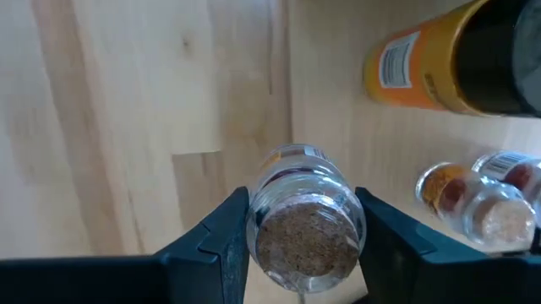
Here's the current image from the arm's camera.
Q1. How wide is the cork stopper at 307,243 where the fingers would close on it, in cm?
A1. 2.9 centimetres

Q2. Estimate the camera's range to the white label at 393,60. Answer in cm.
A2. 14.4 centimetres

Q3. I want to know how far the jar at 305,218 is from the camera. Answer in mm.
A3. 77 millimetres

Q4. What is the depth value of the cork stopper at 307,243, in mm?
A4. 78 millimetres

